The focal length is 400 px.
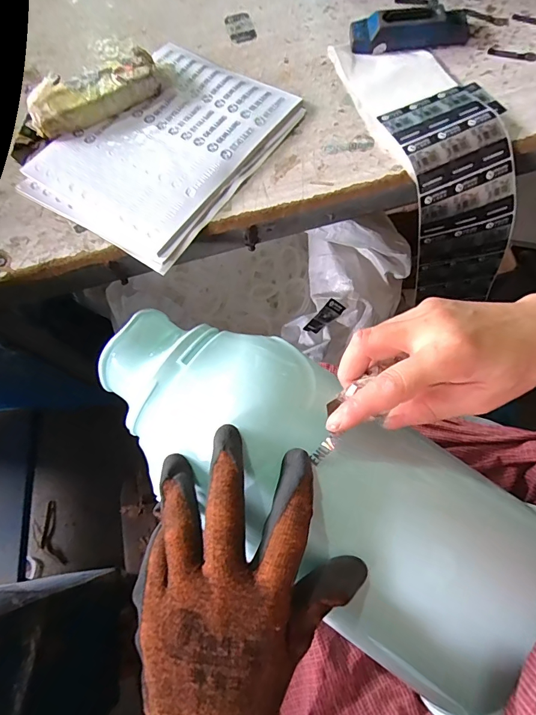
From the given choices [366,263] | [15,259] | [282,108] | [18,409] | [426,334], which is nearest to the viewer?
[426,334]

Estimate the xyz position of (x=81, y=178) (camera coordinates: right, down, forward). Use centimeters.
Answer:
(-19.7, -18.8, 41.8)

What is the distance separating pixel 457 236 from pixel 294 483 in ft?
1.243

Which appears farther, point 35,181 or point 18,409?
point 18,409

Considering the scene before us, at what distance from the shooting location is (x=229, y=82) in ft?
1.511

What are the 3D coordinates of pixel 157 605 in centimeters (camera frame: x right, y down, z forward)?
(-5.4, 12.2, 19.4)

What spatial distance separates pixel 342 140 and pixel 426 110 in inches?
3.74

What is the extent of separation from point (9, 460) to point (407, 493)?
96.0 cm

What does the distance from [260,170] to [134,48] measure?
8.32 inches

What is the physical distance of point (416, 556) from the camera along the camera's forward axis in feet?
0.817

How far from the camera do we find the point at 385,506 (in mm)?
263

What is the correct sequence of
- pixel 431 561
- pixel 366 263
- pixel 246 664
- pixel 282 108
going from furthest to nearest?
pixel 366 263 → pixel 282 108 → pixel 431 561 → pixel 246 664

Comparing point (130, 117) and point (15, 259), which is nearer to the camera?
point (15, 259)

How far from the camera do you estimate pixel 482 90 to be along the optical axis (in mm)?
439

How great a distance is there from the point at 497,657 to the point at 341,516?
114 millimetres

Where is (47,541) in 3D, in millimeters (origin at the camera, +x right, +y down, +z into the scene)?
(-521, 435, 937)

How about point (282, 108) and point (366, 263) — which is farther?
point (366, 263)

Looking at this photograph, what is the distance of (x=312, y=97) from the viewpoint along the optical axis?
46.0 cm

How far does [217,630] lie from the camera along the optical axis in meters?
0.182

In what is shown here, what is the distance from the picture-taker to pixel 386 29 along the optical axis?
45.8 cm

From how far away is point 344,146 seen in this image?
16.79 inches

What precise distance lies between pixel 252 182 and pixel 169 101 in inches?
6.11

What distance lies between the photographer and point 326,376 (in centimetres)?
27.8
